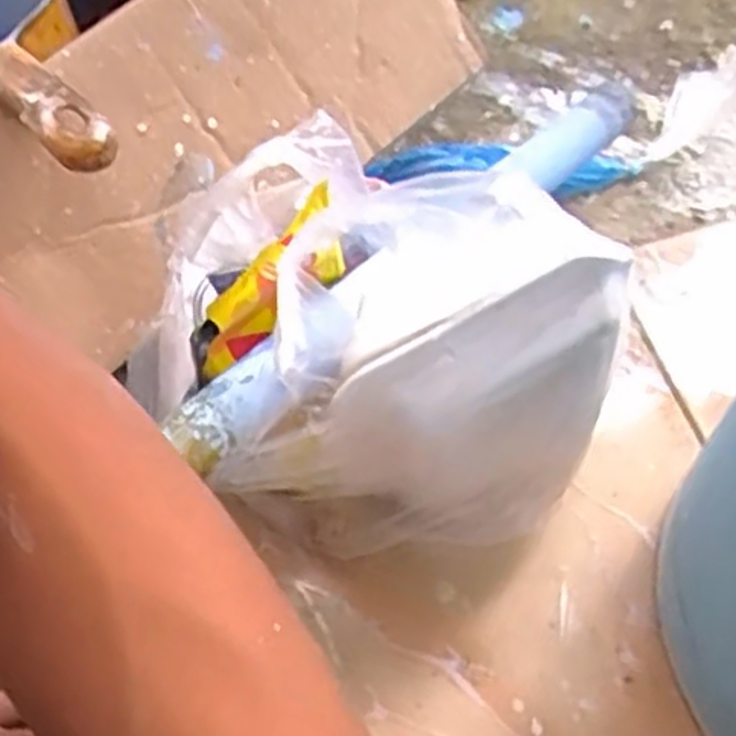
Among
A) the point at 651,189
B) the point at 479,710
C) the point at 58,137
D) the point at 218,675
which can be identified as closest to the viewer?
the point at 218,675

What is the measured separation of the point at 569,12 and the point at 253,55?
0.30 meters

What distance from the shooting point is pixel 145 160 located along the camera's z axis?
0.53 m

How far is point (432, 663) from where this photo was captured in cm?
50.6

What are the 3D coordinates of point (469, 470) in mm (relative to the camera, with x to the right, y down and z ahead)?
(48, 49, 464)

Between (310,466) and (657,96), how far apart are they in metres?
0.42

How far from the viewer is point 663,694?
492 mm

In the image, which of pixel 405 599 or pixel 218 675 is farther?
pixel 405 599

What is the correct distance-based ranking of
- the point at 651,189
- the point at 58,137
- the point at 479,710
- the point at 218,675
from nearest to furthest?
the point at 218,675, the point at 58,137, the point at 479,710, the point at 651,189

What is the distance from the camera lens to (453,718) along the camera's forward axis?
492 mm

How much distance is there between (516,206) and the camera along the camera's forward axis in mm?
388

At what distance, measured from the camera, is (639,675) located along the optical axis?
1.635 ft

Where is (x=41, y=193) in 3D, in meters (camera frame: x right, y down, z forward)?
(-0.170, -0.090, 0.506)

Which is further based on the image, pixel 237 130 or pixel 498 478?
pixel 237 130

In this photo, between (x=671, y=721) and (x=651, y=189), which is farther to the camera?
(x=651, y=189)

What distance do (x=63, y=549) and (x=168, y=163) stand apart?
1.115 feet

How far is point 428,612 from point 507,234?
220 millimetres

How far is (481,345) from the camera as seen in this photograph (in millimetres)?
389

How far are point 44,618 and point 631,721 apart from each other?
1.147 ft

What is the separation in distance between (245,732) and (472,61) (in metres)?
0.48

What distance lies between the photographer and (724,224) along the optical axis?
2.103 feet

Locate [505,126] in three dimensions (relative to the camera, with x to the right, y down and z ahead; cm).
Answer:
(9.5, -16.8, 70.4)

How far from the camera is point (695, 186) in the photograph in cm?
66.3
